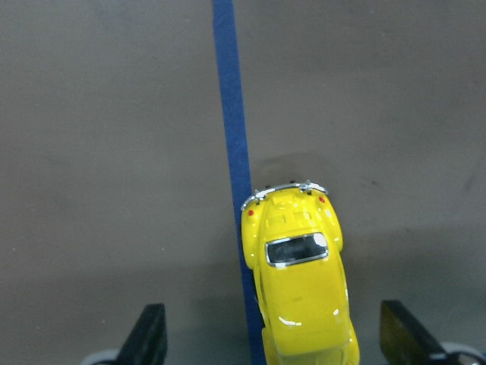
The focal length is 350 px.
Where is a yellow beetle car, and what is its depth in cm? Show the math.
Position in the image: (291, 228)
Edge pixels: (255, 283), (343, 270)
Span in the image = √((343 − 255)² + (283 − 270)²) = 89 px
True span ≈ 3.9 cm
Distance = focal length × true span / span in the image = 350 × 3.9 / 89 = 15.3 cm
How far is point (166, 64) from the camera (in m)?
0.161
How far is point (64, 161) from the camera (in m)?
0.171
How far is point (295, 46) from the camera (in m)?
0.159
